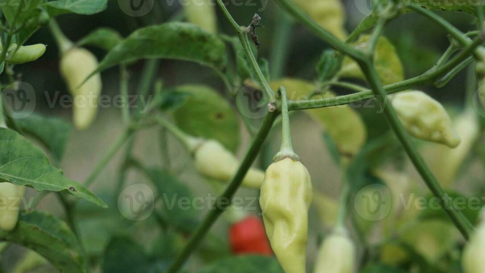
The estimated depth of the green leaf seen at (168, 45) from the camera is 0.323 meters.
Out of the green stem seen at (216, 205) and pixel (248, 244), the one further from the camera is pixel (248, 244).
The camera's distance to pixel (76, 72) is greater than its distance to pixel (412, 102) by 0.089 meters.
